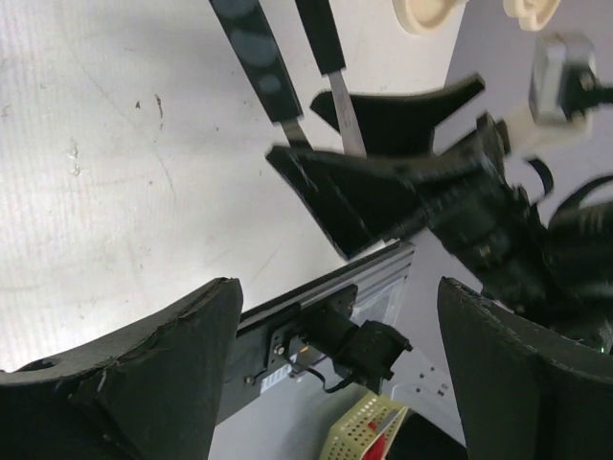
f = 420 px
**I want to know how far pixel (383, 330) is from pixel (207, 251). I need it in cm. Digits only.**
26.0

**I need the actual distance from pixel (267, 305) to pixel (287, 75), not the on-screen one. I need it in cm. Digits only.**
35.6

**Give the depth of pixel (287, 75) relative to the camera. I need it in cm. Digits only.**
21.3

**Depth of pixel (301, 409) from the viewer in cm? Digits only.**
71.3

